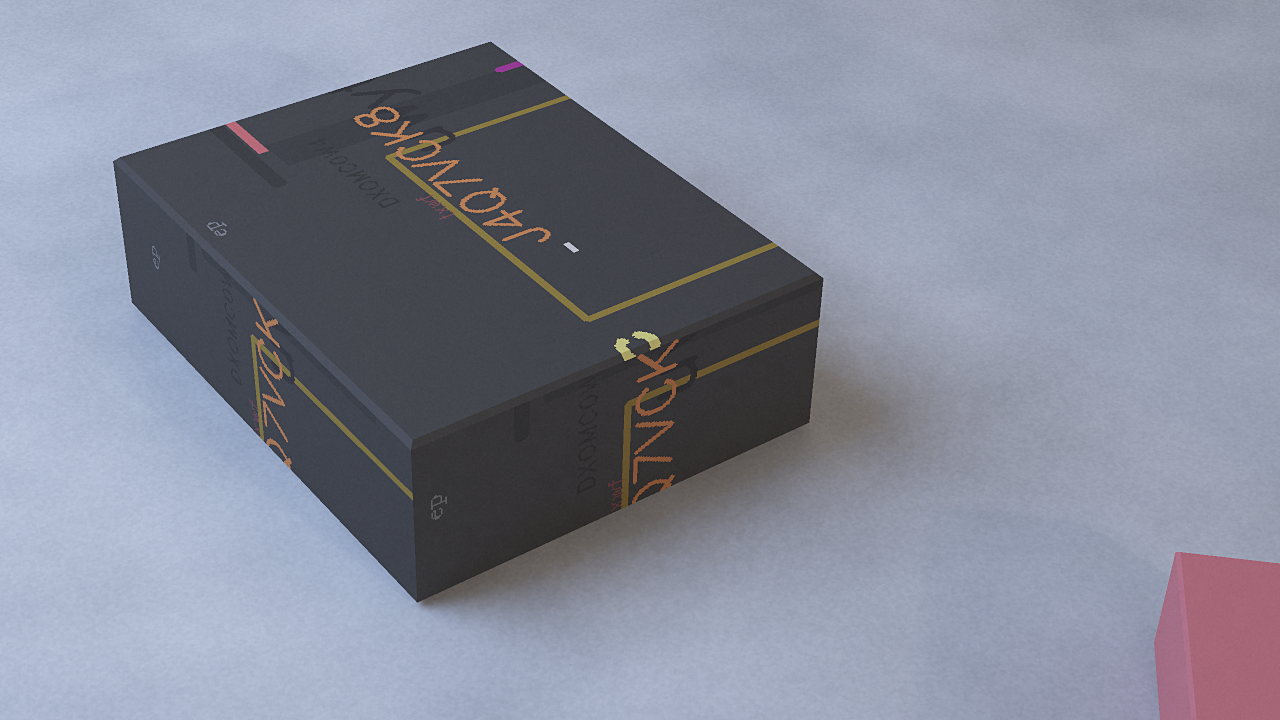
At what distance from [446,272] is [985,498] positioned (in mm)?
82

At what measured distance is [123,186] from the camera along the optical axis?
31.8cm

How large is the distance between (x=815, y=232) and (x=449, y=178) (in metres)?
0.071

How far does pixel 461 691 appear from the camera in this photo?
0.882 ft

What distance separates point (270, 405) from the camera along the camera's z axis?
0.300m

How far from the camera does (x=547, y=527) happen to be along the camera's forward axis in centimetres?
28.9

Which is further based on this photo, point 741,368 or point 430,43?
point 430,43

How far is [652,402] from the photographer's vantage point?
29.0 centimetres

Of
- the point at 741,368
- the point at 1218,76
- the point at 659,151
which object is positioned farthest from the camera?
the point at 1218,76

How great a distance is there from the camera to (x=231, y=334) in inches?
11.91

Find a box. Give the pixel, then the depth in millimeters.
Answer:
(466, 308), 289 millimeters

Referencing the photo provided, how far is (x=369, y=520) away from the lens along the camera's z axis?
0.284 metres

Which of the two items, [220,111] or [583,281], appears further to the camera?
[220,111]

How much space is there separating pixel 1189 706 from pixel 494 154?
0.438 ft

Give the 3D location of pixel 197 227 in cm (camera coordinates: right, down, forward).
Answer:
(-6.3, -1.9, 30.3)

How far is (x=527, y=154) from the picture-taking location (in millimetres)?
322

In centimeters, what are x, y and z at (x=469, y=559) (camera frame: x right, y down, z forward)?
(-2.3, 2.6, 28.3)

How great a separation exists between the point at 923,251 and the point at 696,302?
2.91 inches
